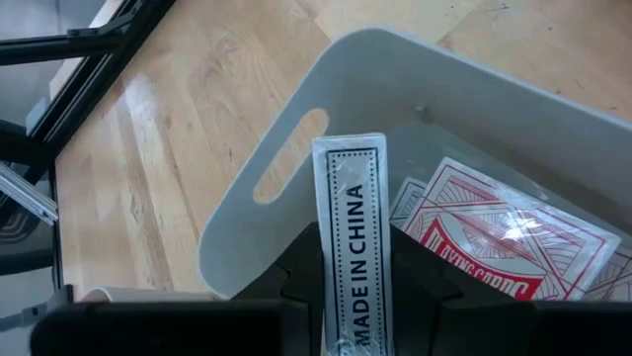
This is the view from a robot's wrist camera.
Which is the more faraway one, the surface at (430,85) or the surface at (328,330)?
surface at (430,85)
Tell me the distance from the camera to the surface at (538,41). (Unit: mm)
166
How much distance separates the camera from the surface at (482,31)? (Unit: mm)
183
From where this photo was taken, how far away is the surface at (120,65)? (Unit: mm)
416
